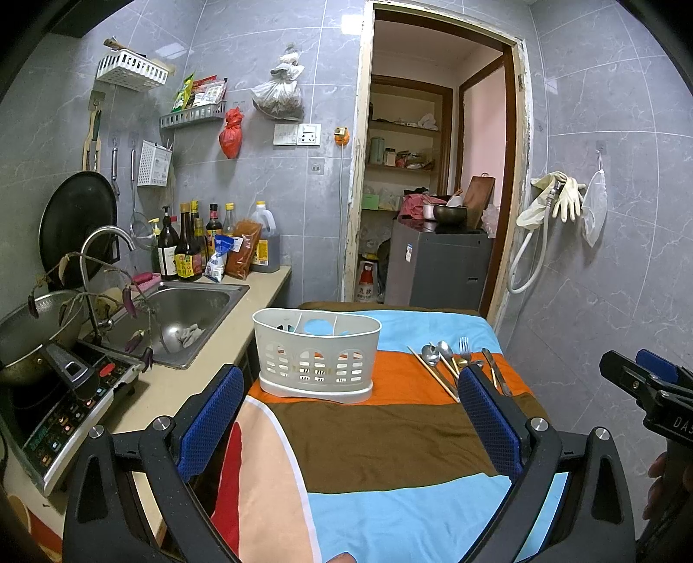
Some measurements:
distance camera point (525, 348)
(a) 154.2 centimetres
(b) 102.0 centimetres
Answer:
(b)
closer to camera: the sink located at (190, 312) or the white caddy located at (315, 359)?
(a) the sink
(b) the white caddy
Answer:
(b)
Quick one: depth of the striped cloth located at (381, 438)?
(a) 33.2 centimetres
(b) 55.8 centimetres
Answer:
(a)
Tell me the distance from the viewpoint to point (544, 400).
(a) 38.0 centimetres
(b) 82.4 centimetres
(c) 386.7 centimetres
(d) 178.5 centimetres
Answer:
(b)
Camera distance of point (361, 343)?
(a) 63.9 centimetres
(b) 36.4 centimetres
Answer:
(b)
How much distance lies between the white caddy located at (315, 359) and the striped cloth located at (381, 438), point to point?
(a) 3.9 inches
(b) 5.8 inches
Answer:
(b)
